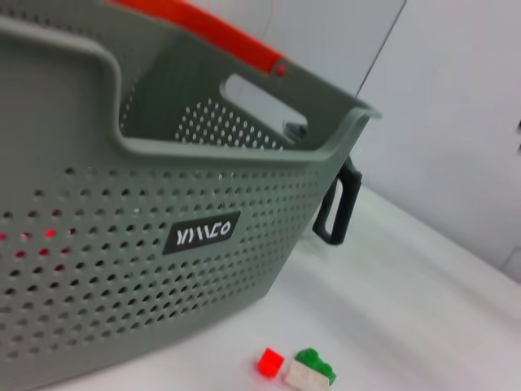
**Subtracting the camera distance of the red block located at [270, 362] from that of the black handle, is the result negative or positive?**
Positive.

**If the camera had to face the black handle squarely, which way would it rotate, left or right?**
Right.

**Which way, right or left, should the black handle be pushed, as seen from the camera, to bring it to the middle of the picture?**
Left.

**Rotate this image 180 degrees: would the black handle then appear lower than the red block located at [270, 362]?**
Yes.

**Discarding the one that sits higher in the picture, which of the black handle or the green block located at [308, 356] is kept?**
The green block.

